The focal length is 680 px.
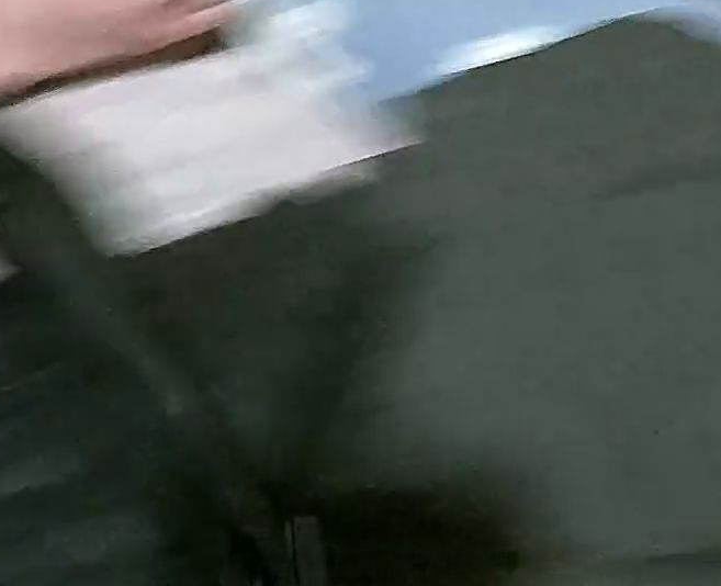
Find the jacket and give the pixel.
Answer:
(94,303)

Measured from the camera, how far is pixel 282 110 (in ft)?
1.473

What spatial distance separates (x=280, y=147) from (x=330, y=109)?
63 millimetres

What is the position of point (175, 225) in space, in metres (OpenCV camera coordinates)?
(-0.095, -0.036, 0.339)

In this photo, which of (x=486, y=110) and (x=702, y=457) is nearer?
(x=702, y=457)

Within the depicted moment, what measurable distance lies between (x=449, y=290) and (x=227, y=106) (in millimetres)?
298

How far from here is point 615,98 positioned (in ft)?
0.899

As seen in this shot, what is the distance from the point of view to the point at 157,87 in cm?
47.1

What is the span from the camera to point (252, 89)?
1.551ft

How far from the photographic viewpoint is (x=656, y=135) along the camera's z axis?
0.250 meters

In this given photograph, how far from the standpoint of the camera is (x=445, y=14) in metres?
0.421

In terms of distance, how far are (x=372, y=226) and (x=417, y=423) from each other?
3.43 inches

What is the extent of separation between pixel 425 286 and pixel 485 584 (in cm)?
9.2

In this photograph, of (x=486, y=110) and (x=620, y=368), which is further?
(x=486, y=110)

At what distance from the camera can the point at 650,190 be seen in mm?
227

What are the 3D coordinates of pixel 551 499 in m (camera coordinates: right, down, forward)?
(0.049, 0.051, 0.159)

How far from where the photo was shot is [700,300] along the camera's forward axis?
0.622 feet

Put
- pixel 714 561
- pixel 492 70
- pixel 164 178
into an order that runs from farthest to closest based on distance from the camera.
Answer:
pixel 164 178
pixel 492 70
pixel 714 561
